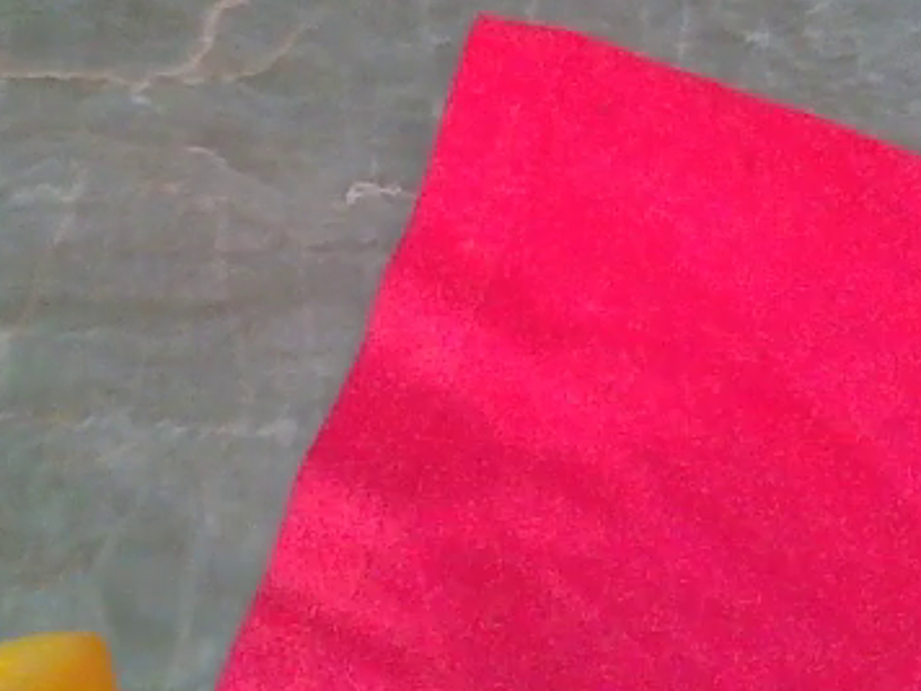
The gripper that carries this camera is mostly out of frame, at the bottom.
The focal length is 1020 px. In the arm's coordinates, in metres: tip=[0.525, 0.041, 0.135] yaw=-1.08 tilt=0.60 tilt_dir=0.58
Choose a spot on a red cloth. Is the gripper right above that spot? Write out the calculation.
Red cloth: pixel (733, 397)
Spot straight below the gripper: (591, 532)
Offset right in the image ≈ 0.030 m
Offset up in the image ≈ 0.027 m
Image right, in the arm's axes = (cos(yaw), sin(yaw)) = (cos(-1.08), sin(-1.08)) = (0.471, -0.882)
Image up, in the arm's axes = (-sin(yaw), cos(yaw)) = (0.882, 0.471)
Move = offset right × image right + offset up × image up = 0.030 × (0.471, -0.882) + 0.027 × (0.882, 0.471) = (0.038, -0.014) m
Goal = tip + move = (0.525, 0.041) + (0.038, -0.014) = (0.563, 0.027) m
Length of the move = √(0.038² + (-0.014)²) = 0.040 m
Lined up (within 0.02 m)? 0.040 ≥ 0.02, so no
